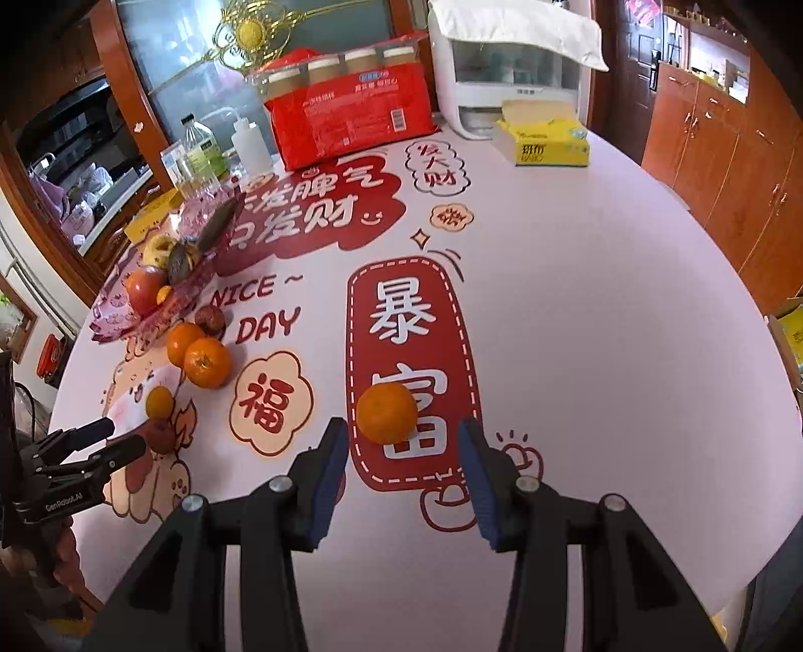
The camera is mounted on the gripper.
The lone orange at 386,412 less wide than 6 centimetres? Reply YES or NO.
YES

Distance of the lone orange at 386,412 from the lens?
0.179 metres

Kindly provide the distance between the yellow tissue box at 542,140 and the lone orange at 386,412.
0.425 metres

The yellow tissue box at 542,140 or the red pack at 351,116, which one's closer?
The yellow tissue box

